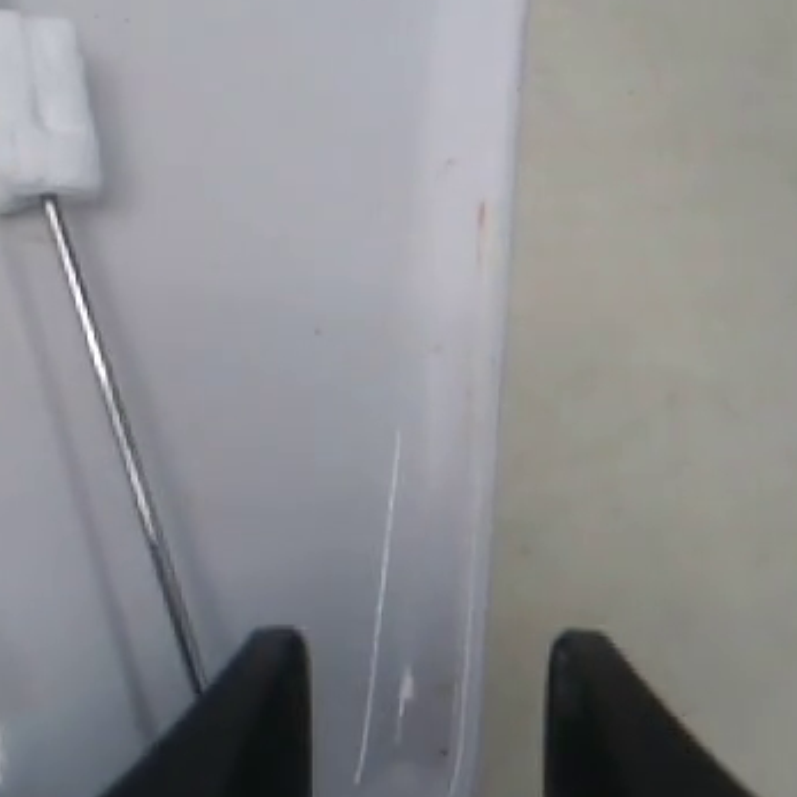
Q: where's the white block from the tool tip, lateral vertical and depth
A: 2.5in to the left, 2.4in up, 3.0in forward.
Q: How far does the metal skewer at (x=161, y=561) sit to either side of the jaws?
A: 1.7in to the left.
Q: Report the distance the metal skewer at (x=161, y=561) lies ahead of the fingertips along the gripper's heading.
A: Approximately 2.3in.
